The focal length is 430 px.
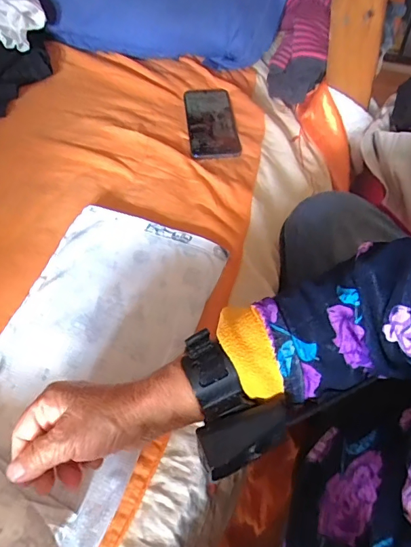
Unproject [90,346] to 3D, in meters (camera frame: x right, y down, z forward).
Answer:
(-0.120, 0.076, 0.453)

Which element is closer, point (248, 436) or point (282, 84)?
point (248, 436)

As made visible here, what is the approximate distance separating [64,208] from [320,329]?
39.3cm

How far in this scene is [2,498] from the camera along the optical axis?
1.159ft

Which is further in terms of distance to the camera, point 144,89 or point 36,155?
point 144,89

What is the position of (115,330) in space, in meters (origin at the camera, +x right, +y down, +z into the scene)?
(-0.097, 0.061, 0.466)

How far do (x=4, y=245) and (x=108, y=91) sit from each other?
365 millimetres

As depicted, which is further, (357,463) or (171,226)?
(171,226)

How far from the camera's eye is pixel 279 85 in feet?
2.386

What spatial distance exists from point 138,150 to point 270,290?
305 millimetres

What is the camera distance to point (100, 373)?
0.439 m

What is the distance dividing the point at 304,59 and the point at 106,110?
334 mm

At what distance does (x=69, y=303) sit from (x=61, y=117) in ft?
1.244

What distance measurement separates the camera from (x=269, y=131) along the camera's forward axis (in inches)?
26.16

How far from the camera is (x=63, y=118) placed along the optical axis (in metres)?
0.701

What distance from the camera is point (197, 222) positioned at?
560 millimetres

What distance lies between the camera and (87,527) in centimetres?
35.1

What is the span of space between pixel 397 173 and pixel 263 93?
0.279 metres

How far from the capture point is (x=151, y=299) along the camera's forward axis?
488 mm

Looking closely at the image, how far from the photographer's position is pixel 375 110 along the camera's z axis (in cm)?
71.3

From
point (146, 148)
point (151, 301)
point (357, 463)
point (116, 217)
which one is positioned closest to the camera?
point (357, 463)

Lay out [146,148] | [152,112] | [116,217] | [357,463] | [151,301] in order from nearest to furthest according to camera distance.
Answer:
[357,463] < [151,301] < [116,217] < [146,148] < [152,112]

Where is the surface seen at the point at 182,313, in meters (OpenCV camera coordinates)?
(-0.025, 0.044, 0.476)
